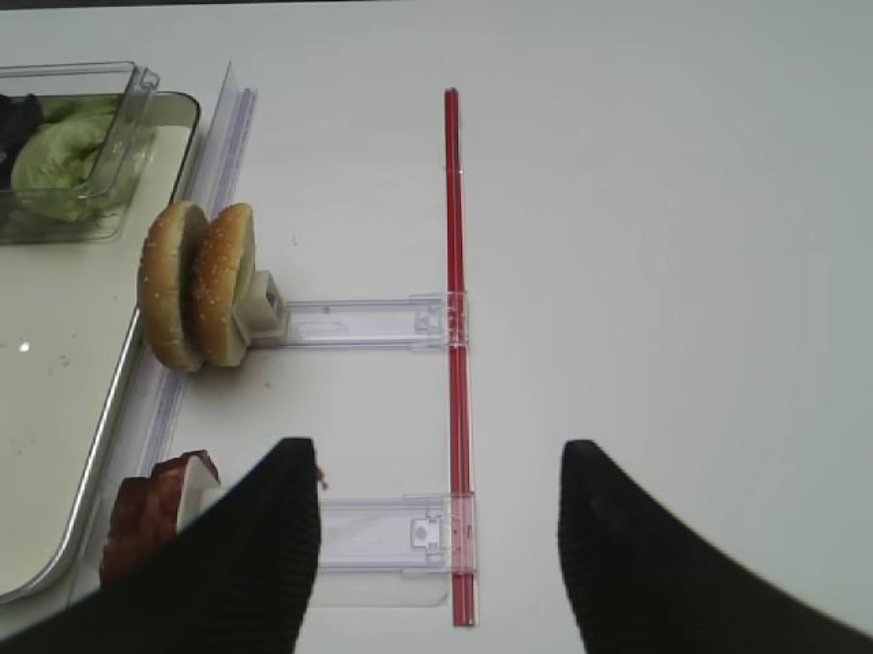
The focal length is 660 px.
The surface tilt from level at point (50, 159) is 10°.
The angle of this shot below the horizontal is 56°.
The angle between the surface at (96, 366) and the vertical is 88°.
